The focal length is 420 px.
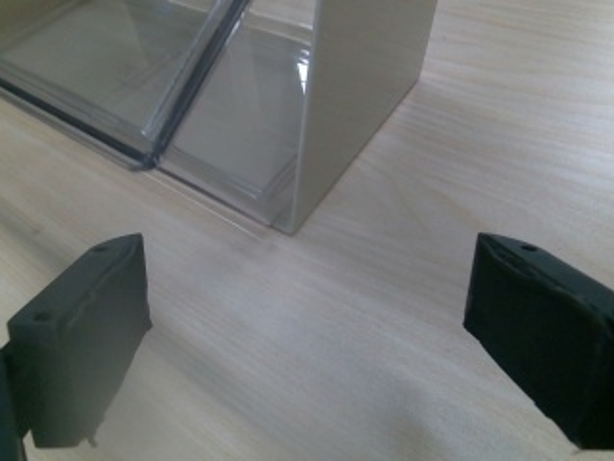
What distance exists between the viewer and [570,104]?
0.22m

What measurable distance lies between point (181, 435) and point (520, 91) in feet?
0.76

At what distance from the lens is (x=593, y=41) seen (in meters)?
0.26

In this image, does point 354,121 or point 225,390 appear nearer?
point 225,390

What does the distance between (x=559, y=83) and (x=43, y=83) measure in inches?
11.73

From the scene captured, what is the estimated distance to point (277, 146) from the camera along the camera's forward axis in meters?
0.21

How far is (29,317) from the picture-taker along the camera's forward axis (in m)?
0.06

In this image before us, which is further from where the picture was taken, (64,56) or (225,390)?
(64,56)

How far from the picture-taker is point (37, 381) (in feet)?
0.20

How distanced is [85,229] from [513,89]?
0.23 meters

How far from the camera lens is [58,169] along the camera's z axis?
20.4 centimetres

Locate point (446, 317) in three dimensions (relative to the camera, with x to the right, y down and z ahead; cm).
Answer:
(5.0, 3.2, 15.6)

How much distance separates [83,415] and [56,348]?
1.4cm

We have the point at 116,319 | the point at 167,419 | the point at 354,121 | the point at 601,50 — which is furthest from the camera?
the point at 601,50

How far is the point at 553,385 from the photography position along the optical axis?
7.4 centimetres

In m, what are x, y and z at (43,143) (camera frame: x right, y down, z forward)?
(-0.145, -0.048, 0.215)

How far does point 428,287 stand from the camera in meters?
0.16

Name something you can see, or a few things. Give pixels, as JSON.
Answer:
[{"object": "clear drawer", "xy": [85, 66]}]
